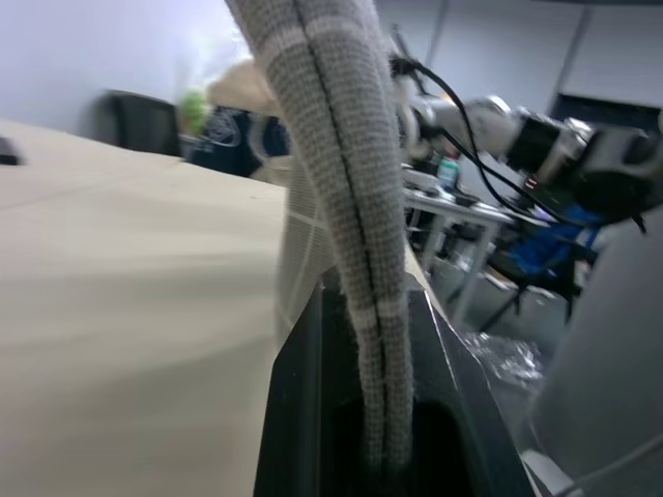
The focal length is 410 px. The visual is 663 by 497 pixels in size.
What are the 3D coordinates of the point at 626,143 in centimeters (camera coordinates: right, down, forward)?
(26.5, -9.6, 36.3)

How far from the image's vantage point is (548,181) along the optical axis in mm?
405

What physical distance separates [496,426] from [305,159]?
47mm

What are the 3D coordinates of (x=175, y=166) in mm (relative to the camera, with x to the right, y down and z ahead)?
(-287, -155, 752)

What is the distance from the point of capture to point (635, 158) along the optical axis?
1.154 ft

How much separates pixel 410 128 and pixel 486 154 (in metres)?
0.105

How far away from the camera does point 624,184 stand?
0.354 metres

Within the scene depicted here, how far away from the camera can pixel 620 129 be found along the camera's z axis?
377 mm

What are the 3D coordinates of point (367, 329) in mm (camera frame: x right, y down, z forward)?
(5, 12, 59)

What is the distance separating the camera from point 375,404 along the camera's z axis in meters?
0.058

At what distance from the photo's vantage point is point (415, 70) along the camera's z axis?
1.325 feet

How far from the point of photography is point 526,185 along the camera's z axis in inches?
16.65

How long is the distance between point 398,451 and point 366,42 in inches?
2.34

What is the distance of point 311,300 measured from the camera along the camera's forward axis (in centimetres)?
7.4

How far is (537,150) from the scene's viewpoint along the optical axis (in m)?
0.403
